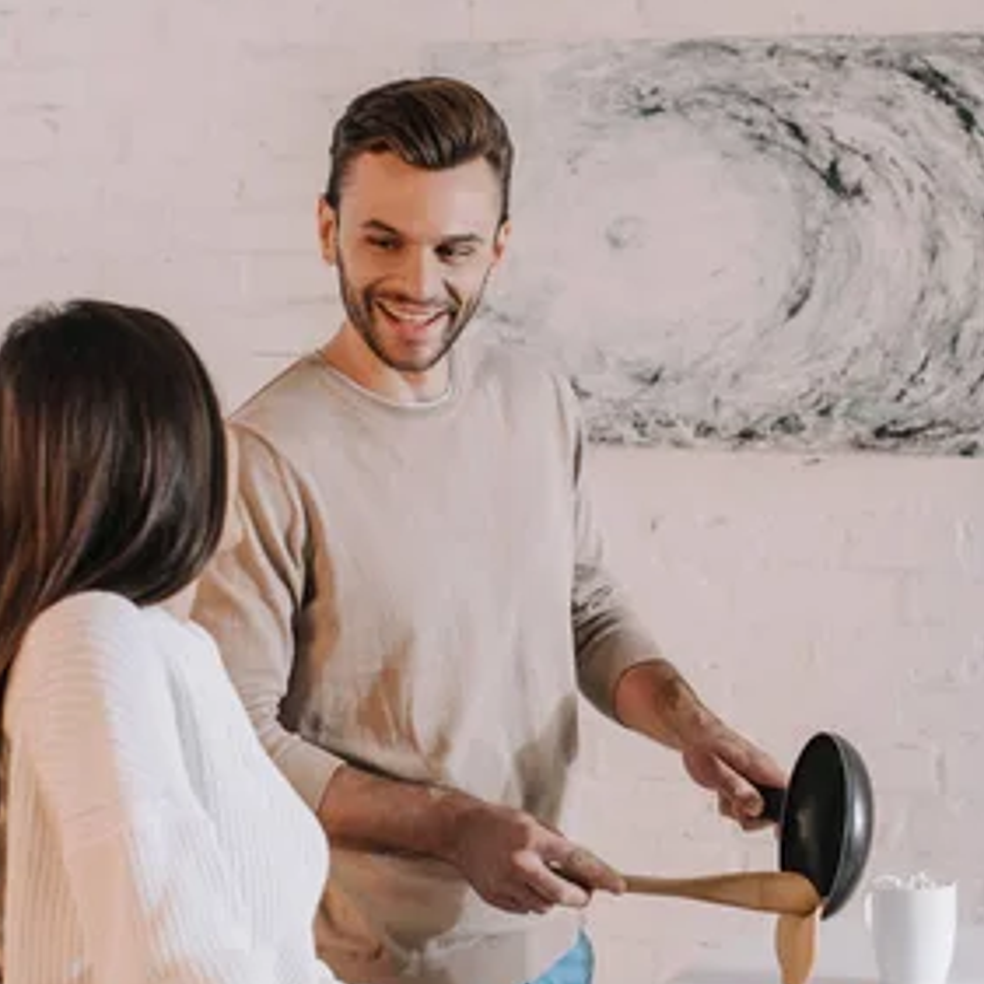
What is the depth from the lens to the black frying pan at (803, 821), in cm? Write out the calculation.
Edges: (634, 895), (843, 737)
True size parallel to the image plane ≈ 24.2 cm
Size in pixels = √((843 - 634)² + (895 - 737)²) = 262 px
Focal length ≈ 2860 px
Distance from the camera = focal length × true size / size in pixels = 2860 × 24.2 / 262 = 264.2 cm
